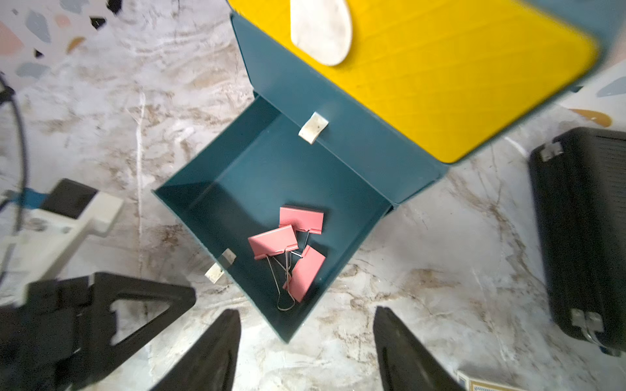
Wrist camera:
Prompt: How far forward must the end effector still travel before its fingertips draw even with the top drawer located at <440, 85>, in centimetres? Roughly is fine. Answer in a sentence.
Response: The forward distance from the fingertips along the gripper's axis to the top drawer located at <440, 85> is 3cm.

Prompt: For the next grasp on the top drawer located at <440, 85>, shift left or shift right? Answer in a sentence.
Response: Relative to the end effector, the top drawer located at <440, 85> falls on the right.

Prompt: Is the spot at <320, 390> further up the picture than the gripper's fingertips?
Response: Nope.

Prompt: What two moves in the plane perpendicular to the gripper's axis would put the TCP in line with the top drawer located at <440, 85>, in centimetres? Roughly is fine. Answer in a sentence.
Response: Aligning the claw with the top drawer located at <440, 85> in the gripper frame takes 5cm right and 8cm up.

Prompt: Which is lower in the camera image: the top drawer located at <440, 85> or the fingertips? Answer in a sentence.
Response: In the camera image, the fingertips appear lower than the top drawer located at <440, 85>.

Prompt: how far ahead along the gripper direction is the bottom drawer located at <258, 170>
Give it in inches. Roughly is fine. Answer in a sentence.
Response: The approach-axis offset between the TCP and the bottom drawer located at <258, 170> is 8in.

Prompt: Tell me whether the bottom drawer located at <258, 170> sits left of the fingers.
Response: yep

